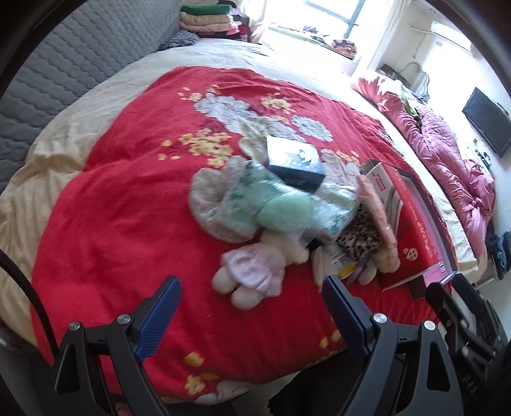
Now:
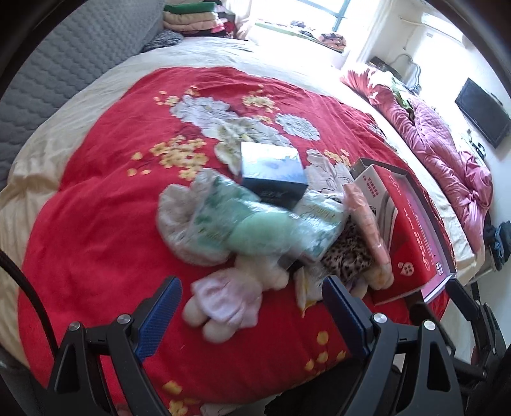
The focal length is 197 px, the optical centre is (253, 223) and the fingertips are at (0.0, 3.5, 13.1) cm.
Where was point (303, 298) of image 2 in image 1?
[320, 275]
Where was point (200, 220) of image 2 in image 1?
[234, 197]
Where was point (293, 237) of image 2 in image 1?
[314, 217]
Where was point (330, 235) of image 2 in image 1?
[345, 217]
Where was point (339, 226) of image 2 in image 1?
[352, 211]
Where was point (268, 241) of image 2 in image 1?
[293, 218]
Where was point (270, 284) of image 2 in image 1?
[292, 258]
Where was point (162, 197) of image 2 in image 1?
[195, 178]
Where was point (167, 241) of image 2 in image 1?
[198, 218]
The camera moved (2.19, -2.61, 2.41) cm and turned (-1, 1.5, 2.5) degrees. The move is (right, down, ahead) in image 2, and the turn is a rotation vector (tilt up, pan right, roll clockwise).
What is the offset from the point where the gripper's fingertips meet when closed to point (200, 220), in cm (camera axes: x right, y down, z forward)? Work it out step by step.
In image 1: (234, 197)
Lens distortion: small
Corrected for the turn = (234, 197) rotated by (1, -1.5, -2.5) degrees = (228, 194)
Disparity in x = 228 - 200 = 28 px
Pixels from centre = 228 - 253 = -25 px
Depth = (focal length * move right - pixels from centre * move ahead) / disparity = (197 * 2.19 - (-25) * 2.41) / 28 = (431.43 - (-60.25)) / 28 = 491.68 / 28 = 17.6 cm
Right of the camera: about -4.9 cm
Down from the camera: about -0.3 cm
Offset = (right, down, depth) - fingertips = (-4.9, -0.3, 17.6) - (0.0, 3.5, 13.1) = (-4.9, -3.8, 4.5) cm
Would the fingertips close on that exact spot? no
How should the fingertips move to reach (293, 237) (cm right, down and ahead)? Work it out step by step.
In image 1: (314, 217)
Lens distortion: small
Corrected for the turn = (314, 217) rotated by (1, -1.5, -2.5) degrees = (308, 211)
Disparity in y = 211 - 237 = -26 px
Pixels from centre = 211 - 223 = -12 px
Depth = (focal length * move down - pixels from centre * move ahead) / disparity = (197 * (-2.61) - (-12) * 2.41) / (-26) = (-514.17 - (-28.92)) / (-26) = -485.25 / (-26) = 18.7 cm
Right of the camera = (x - centre x) * depth / focal length = (293 - 253) * 18.7 / 197 = 3.8 cm
Down from the camera = (y - centre y) * depth / focal length = (237 - 223) * 18.7 / 197 = 1.3 cm
Offset = (right, down, depth) - fingertips = (3.8, 1.3, 18.7) - (0.0, 3.5, 13.1) = (3.8, -2.2, 5.6) cm
Would the fingertips close on that exact spot? no
